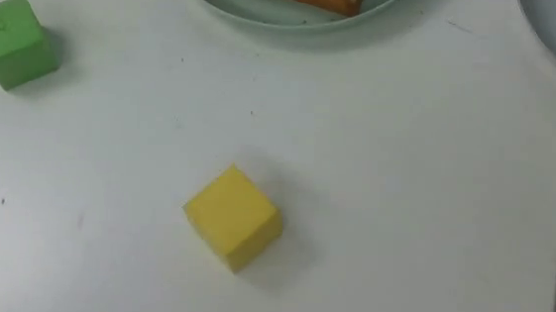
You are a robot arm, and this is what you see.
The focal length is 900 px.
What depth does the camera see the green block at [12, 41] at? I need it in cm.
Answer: 51 cm
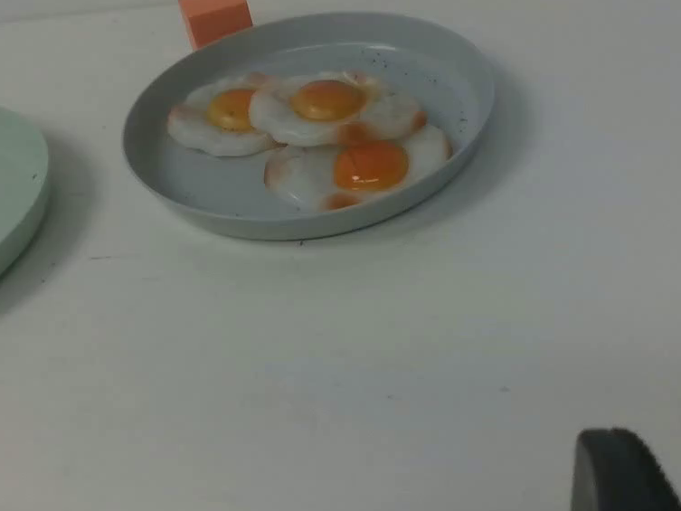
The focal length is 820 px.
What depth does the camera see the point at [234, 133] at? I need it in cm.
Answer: 46 cm
